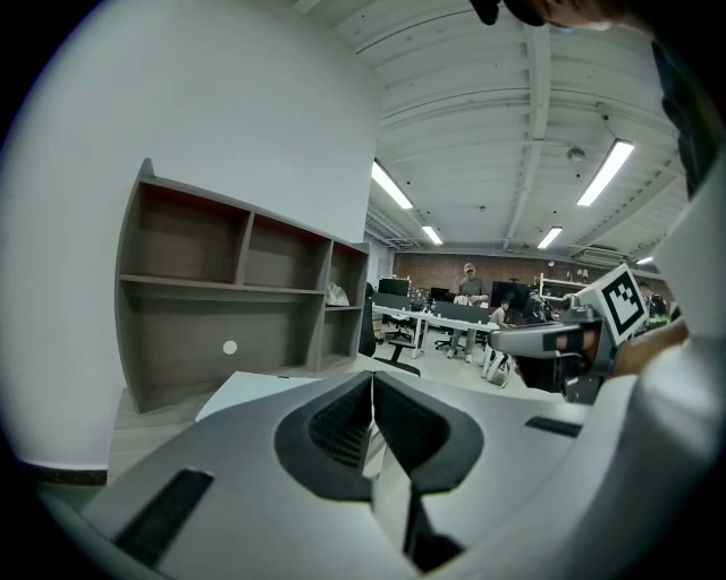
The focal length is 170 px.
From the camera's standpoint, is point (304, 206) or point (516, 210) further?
point (516, 210)

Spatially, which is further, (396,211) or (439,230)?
(439,230)

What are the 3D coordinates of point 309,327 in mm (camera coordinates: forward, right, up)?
(699, -240, -164)

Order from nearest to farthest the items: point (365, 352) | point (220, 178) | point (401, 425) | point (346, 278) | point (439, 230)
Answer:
point (401, 425) → point (220, 178) → point (346, 278) → point (365, 352) → point (439, 230)

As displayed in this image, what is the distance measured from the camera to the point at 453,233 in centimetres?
464.3

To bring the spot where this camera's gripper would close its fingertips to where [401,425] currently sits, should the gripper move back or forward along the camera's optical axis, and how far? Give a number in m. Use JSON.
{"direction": "back", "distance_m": 0.033}

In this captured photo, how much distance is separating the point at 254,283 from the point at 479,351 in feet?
14.274

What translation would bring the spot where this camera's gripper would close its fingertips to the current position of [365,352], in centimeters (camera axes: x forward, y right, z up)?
(132.5, -0.5, -50.0)

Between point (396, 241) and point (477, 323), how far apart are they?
3.352 metres

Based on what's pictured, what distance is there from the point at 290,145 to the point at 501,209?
3.955 metres

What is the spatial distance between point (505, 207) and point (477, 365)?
3127 mm

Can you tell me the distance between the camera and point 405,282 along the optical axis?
3112mm

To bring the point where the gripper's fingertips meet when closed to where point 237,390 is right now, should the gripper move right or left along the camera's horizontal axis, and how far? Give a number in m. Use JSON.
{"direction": "left", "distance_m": 0.356}

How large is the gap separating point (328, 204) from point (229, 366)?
809mm

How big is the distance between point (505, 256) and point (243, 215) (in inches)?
242.98

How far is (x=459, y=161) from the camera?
6.221ft

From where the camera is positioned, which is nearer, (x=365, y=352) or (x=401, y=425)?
(x=401, y=425)

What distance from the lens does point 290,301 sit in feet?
2.205

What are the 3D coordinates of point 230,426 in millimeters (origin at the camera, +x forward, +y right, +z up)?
(42, -49, -50)

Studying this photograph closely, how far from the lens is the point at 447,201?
3046 mm

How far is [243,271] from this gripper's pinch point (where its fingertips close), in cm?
46.9

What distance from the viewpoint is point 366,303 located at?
1.552m

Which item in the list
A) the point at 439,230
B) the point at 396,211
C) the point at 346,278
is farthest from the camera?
the point at 439,230

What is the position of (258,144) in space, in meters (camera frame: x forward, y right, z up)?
(0.450, -0.393, 0.533)

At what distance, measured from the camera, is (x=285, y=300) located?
0.649 m

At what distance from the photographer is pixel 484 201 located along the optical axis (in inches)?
105.96

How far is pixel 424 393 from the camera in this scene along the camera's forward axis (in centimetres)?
7.5
